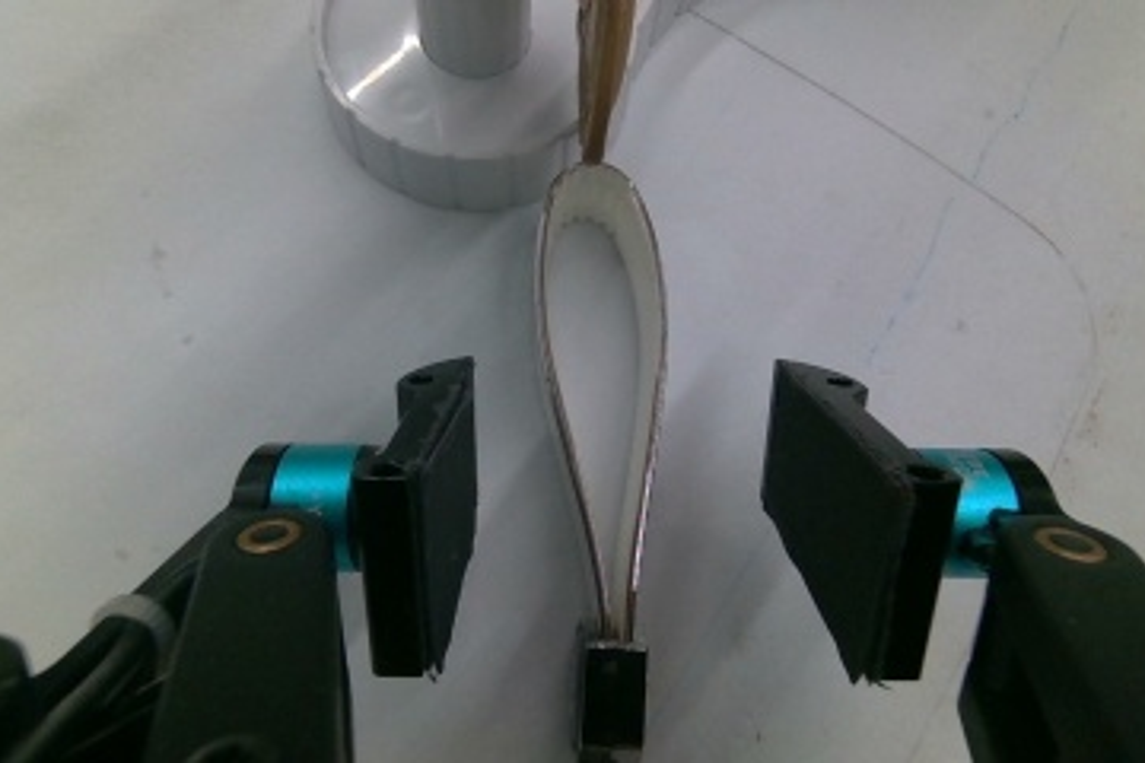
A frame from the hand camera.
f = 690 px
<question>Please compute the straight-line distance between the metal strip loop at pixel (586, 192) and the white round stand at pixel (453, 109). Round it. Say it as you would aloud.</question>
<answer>Three centimetres</answer>
